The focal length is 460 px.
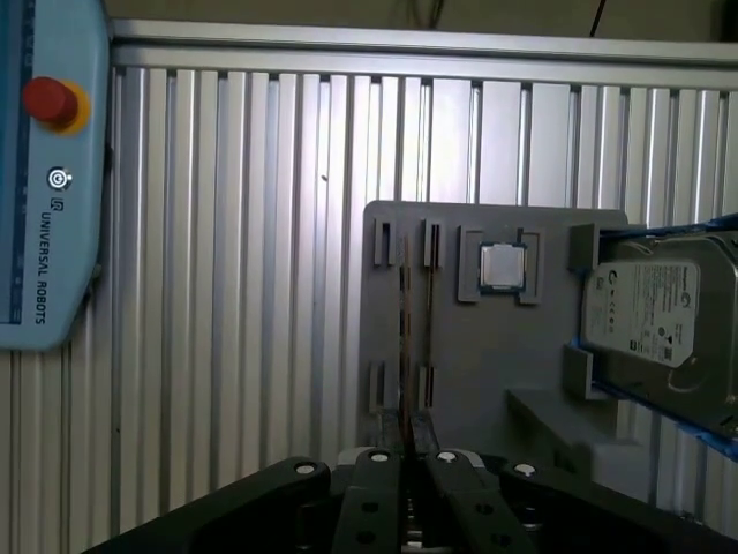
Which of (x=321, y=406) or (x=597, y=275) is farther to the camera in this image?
(x=321, y=406)

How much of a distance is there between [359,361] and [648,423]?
0.241 m

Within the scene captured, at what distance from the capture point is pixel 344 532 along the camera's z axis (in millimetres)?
80

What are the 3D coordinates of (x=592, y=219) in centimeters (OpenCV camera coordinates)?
(17.3, -4.9, 35.3)

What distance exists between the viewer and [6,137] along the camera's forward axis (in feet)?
1.019

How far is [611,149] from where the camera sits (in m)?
0.358

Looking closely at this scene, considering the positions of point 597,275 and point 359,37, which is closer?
point 597,275

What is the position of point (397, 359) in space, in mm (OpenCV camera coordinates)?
(21, 59, 351)

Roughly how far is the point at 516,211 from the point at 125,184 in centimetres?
30.4

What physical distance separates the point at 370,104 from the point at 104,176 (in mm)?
214

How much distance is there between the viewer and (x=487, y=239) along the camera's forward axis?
1.136 feet

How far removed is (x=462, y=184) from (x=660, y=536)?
301mm

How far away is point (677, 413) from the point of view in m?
0.247

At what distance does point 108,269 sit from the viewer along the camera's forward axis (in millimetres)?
354

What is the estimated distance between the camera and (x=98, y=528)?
0.364 metres

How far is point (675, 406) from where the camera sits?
24.9cm

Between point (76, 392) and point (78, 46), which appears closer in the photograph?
point (78, 46)

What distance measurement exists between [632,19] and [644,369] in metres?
0.282

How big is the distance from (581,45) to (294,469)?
38.1 centimetres

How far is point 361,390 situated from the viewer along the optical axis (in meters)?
0.359

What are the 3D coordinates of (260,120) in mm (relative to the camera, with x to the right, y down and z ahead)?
(-85, -126, 352)
